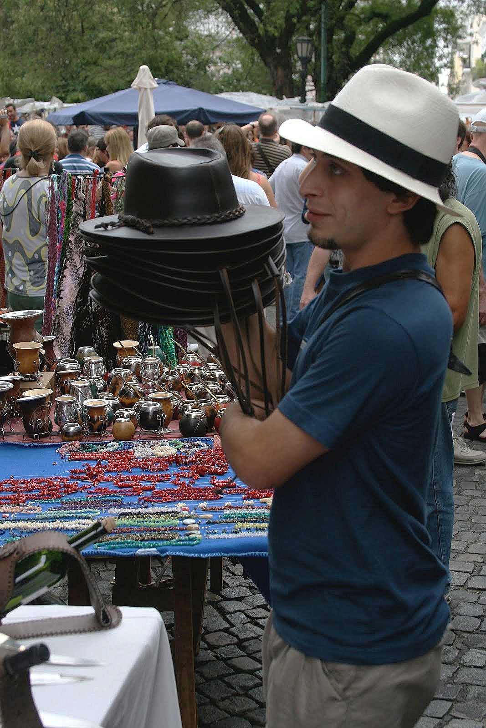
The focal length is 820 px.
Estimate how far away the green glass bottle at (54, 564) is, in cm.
153.4
